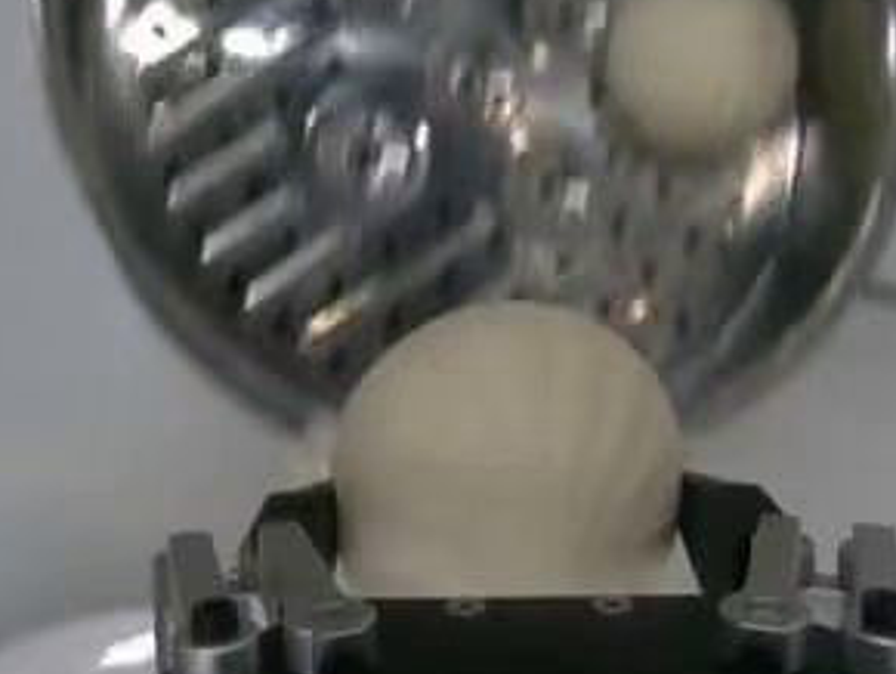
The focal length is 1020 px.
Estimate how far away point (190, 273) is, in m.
0.36
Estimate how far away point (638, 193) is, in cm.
40.3
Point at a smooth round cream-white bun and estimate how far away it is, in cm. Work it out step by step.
Pixel: (702, 35)
Endpoints: (610, 81), (795, 44)
Span in the image = sqrt((795 - 610)^2 + (81 - 44)^2) = 189 px
Real span ≈ 6.8 cm
Distance from the camera = focal length * real span / span in the image = 1020 * 6.8 / 189 = 36.7 cm
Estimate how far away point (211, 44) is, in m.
0.38
